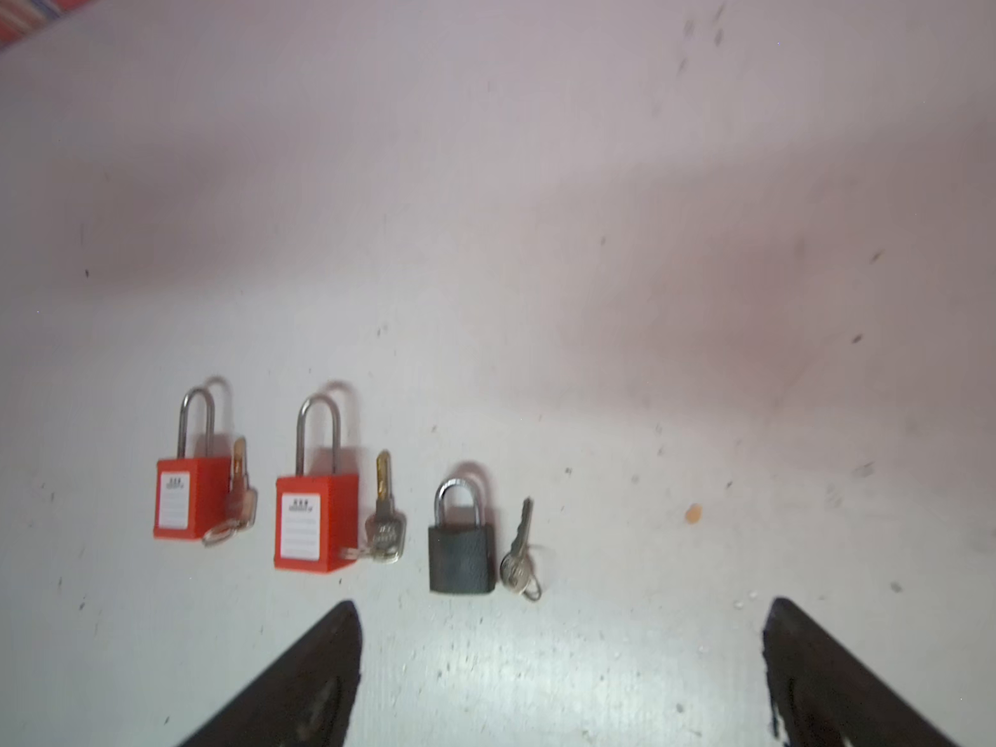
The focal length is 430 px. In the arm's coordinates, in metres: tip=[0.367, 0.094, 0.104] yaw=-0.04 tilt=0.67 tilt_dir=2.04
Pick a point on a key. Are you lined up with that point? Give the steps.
Key: pixel (519, 578)
Spot straight below the gripper: (632, 528)
Offset right in the picture ≈ -0.054 m
Offset up in the picture ≈ -0.024 m
Picture right, in the arm's axes = (cos(yaw), sin(yaw)) = (cos(-0.04), sin(-0.04)) = (0.999, -0.040)
Picture up, in the arm's axes = (-sin(yaw), cos(yaw)) = (0.040, 0.999)
Move = offset right × picture right + offset up × picture up = -0.054 × (0.999, -0.040) + (-0.024) × (0.040, 0.999) = (-0.055, -0.022) m
Goal = tip + move = (0.367, 0.094) + (-0.055, -0.022) = (0.312, 0.072) m
Length of the move = √((-0.055)² + (-0.022)²) = 0.059 m
Lined up (within 0.02 m)? 0.059 ≥ 0.02, so no
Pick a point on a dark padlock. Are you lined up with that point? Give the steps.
Dark padlock: pixel (460, 546)
Spot straight below the gripper: (632, 528)
Offset right in the picture ≈ -0.079 m
Offset up in the picture ≈ -0.010 m
Picture right, in the arm's axes = (cos(yaw), sin(yaw)) = (cos(-0.04), sin(-0.04)) = (0.999, -0.040)
Picture up, in the arm's axes = (-sin(yaw), cos(yaw)) = (0.040, 0.999)
Move = offset right × picture right + offset up × picture up = -0.079 × (0.999, -0.040) + (-0.010) × (0.040, 0.999) = (-0.079, -0.007) m
Goal = tip + move = (0.367, 0.094) + (-0.079, -0.007) = (0.288, 0.087) m
Length of the move = √((-0.079)² + (-0.007)²) = 0.079 m
Lined up (within 0.02 m)? 0.079 ≥ 0.02, so no
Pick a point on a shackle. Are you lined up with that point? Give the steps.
Shackle: pixel (316, 398)
Spot straight below the gripper: (632, 528)
Offset right in the picture ≈ -0.185 m
Offset up in the picture ≈ 0.058 m
Picture right, in the arm's axes = (cos(yaw), sin(yaw)) = (cos(-0.04), sin(-0.04)) = (0.999, -0.040)
Picture up, in the arm's axes = (-sin(yaw), cos(yaw)) = (0.040, 0.999)
Move = offset right × picture right + offset up × picture up = -0.185 × (0.999, -0.040) + 0.058 × (0.040, 0.999) = (-0.182, 0.065) m
Goal = tip + move = (0.367, 0.094) + (-0.182, 0.065) = (0.185, 0.159) m
Length of the move = √((-0.182)² + 0.065²) = 0.193 m
Lined up (within 0.02 m)? 0.193 ≥ 0.02, so no
